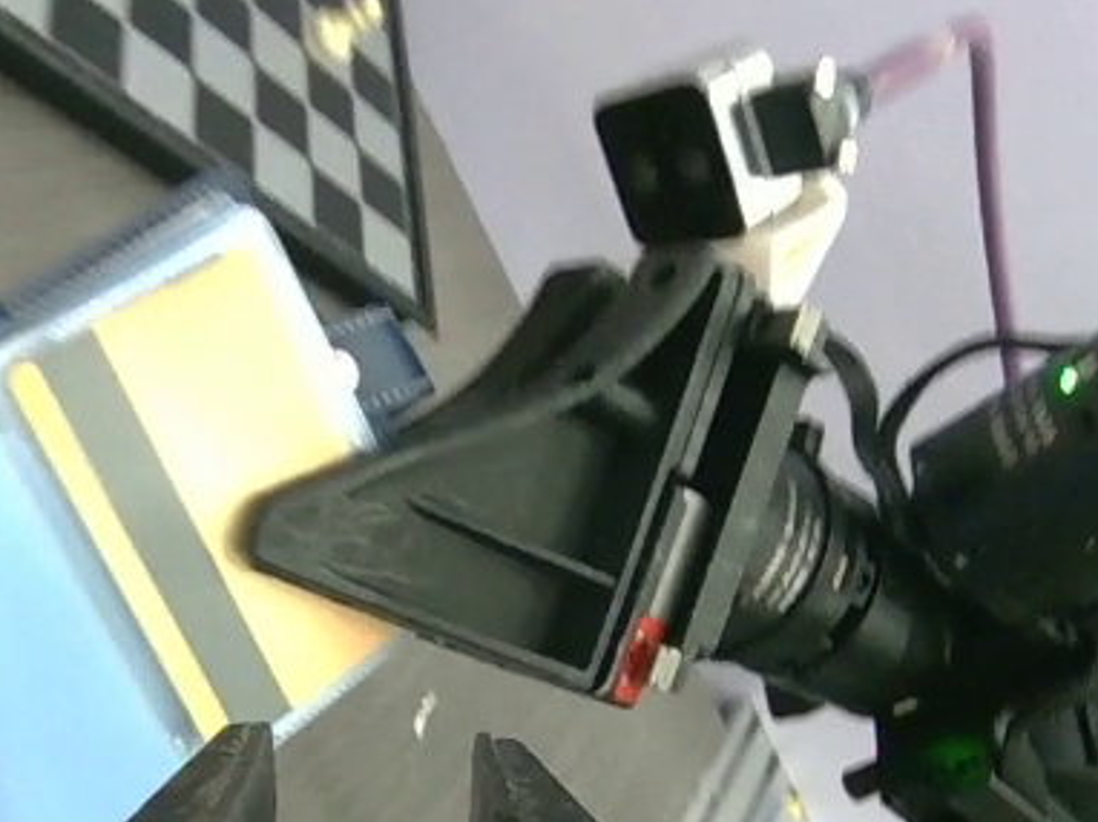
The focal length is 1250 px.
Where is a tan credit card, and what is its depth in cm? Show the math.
Position in the image: (179, 409)
Edge pixels: (104, 566), (345, 433)
Size in the image = √((345 - 104)² + (566 - 433)²) = 275 px
True size ≈ 5.5 cm
Distance = focal length × true size / size in the image = 1250 × 5.5 / 275 = 25.0 cm
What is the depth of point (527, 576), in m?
0.267
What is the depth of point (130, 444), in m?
0.229
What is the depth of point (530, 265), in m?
0.757
